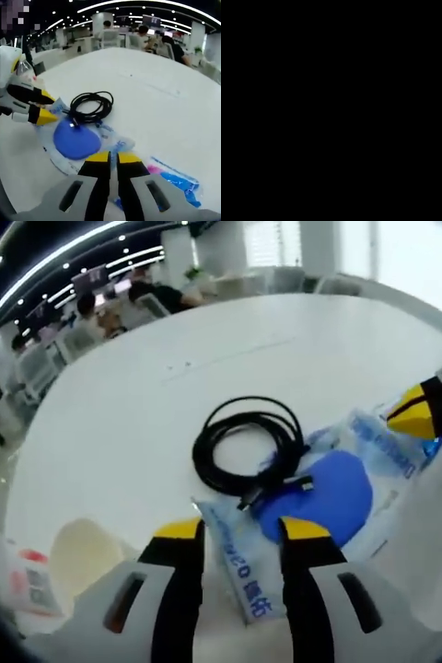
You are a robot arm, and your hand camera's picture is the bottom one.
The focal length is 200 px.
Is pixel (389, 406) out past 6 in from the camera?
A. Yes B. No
A
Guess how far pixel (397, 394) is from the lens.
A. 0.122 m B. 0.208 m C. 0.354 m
B
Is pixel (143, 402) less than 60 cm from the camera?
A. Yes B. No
A
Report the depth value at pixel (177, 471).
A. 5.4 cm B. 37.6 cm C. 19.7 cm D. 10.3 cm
C
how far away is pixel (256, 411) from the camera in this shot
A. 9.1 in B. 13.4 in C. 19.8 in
A
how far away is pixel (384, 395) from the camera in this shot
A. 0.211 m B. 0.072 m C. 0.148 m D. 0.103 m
A
